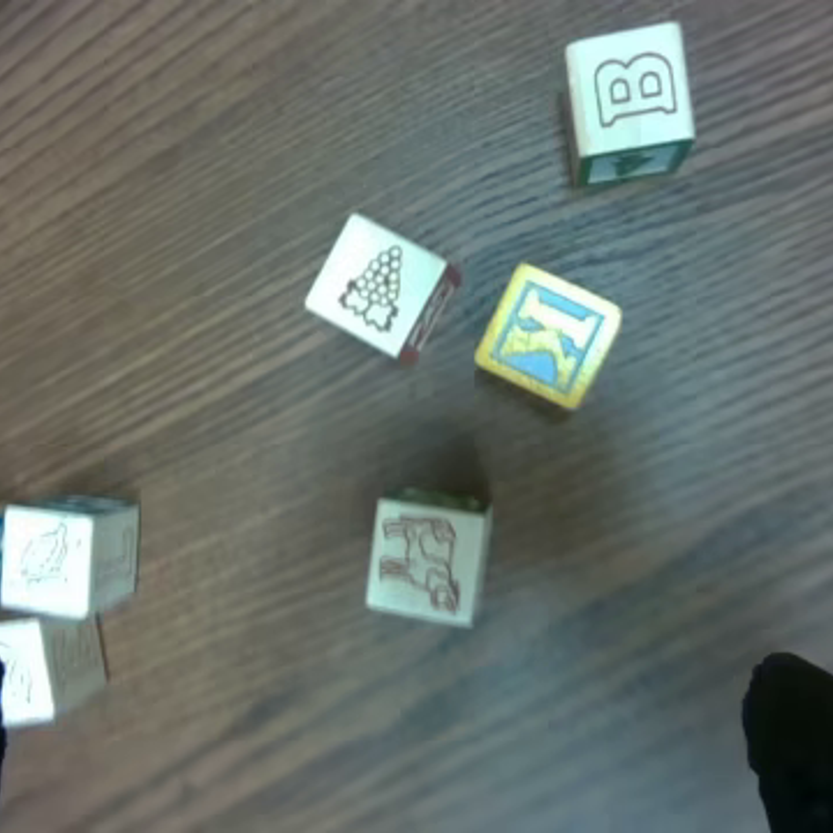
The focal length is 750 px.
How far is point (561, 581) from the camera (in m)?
0.227
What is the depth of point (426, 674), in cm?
23.5
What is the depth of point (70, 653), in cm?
23.9
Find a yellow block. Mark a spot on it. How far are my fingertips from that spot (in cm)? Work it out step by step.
Where the fingertips would meet: at (392, 689), depth ≈ 9.5 cm
Yellow block: at (551, 327), depth ≈ 19.7 cm
Forward = object depth − fingertip depth = 19.7 − 9.5 = 10.2 cm
Right of the fingertips ≈ 4.2 cm
Down from the fingertips ≈ -5.7 cm
Distance = √(forward² + right² + down²) = √(10.2² + 4.2² + (-5.7)²) = 12.4 cm
